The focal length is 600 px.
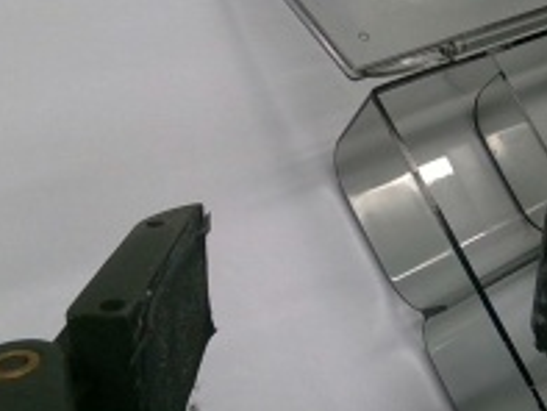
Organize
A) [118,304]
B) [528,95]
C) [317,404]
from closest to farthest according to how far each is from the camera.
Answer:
[118,304] → [317,404] → [528,95]

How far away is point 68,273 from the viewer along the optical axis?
0.17 metres

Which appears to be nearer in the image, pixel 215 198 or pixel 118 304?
pixel 118 304

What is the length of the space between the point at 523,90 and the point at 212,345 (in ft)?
0.50

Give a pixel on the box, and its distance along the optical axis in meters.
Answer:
(503, 145), 0.216 meters

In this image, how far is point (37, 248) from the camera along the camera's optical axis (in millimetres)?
171

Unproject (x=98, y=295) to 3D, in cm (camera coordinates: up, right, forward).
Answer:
(-1.1, -2.2, 7.6)

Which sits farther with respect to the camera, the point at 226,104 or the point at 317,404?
the point at 226,104

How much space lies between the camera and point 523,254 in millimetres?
193

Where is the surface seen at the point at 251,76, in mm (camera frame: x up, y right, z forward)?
(43, -7, 204)

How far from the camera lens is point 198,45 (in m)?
0.20

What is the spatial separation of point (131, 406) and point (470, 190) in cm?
16.3

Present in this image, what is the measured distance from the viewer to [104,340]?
7.1 centimetres

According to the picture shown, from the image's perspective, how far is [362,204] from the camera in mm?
187

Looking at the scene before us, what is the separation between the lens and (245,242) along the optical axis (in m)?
0.18

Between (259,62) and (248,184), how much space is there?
0.04 meters

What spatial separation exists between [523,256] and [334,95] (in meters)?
0.08

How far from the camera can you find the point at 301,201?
19.3cm
